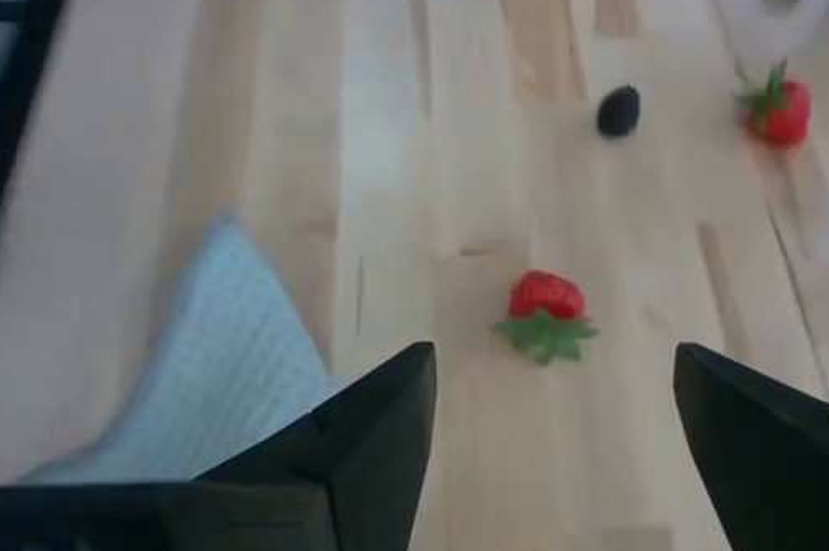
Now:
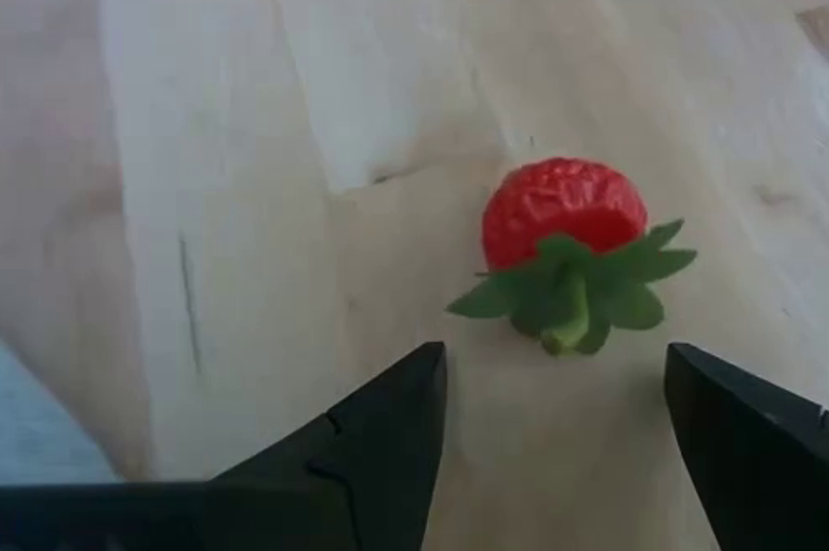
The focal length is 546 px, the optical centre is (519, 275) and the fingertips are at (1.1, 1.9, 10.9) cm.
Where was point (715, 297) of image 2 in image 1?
[607, 355]
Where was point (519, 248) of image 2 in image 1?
[525, 309]
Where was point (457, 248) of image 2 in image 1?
[495, 299]
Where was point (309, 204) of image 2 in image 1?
[425, 258]
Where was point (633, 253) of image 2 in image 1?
[572, 324]
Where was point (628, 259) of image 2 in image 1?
[569, 326]
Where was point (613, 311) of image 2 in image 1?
[557, 346]
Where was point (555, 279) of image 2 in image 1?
[537, 327]
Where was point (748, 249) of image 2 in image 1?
[633, 337]
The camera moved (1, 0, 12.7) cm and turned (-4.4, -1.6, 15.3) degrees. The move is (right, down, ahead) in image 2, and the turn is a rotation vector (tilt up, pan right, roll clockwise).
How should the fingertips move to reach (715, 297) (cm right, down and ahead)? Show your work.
In image 1: (607, 355)
Lens distortion: small
With the camera's turn undone = (607, 355) rotated by (4.4, 1.6, -15.3) degrees = (634, 285)
Parallax in x = 634 − 715 = -81 px
Pixels from centre = 634 − 519 = 115 px
Depth = (focal length × move right − pixels from centre × move ahead) ÷ parallax = (546 × 1 − 115 × 12.7) ÷ (-81) = (546 − 1460.5) ÷ (-81) = -914.5 ÷ (-81) = 11.3 cm
Right of the camera = (x − centre x) × depth ÷ focal length = (715 − 519) × 11.3 ÷ 546 = 4.1 cm
Down from the camera = (y − centre y) × depth ÷ focal length = (297 − 275) × 11.3 ÷ 546 = 0.5 cm
Offset = (right, down, depth) − fingertips = (4.1, 0.5, 11.3) − (1.1, 1.9, 10.9) = (3.0, -1.4, 0.4) cm
Would closing now pinch that exact spot? maybe
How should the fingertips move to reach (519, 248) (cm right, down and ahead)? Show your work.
In image 1: (525, 309)
Lens distortion: small
With the camera's turn undone = (525, 309) rotated by (4.4, 1.6, -15.3) degrees = (543, 263)
Parallax in x = 543 − 519 = 24 px
Pixels from centre = 543 − 519 = 24 px
Depth = (focal length × move right − pixels from centre × move ahead) ÷ parallax = (546 × 1 − 24 × 12.7) ÷ 24 = (546 − 304.8) ÷ 24 = 241.2 ÷ 24 = 10.0 cm
Right of the camera = (x − centre x) × depth ÷ focal length = (519 − 519) × 10.0 ÷ 546 = 0.0 cm
Down from the camera = (y − centre y) × depth ÷ focal length = (248 − 275) × 10.0 ÷ 546 = -0.5 cm
Offset = (right, down, depth) − fingertips = (0.0, -0.5, 10.0) − (1.1, 1.9, 10.9) = (-1.1, -2.4, -0.9) cm
Would closing now pinch that exact spot? no
